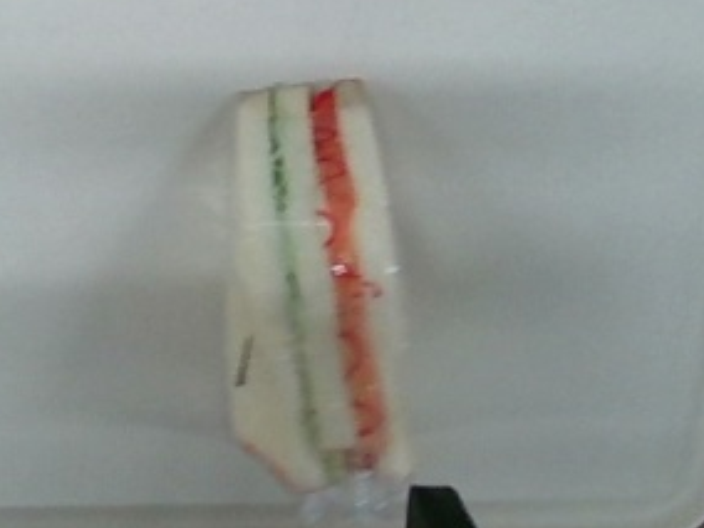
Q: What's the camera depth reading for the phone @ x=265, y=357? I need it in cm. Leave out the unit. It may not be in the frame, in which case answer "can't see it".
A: can't see it
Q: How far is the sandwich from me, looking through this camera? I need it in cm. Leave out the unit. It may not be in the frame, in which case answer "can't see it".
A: 33
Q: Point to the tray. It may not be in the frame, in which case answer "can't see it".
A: x=21, y=102
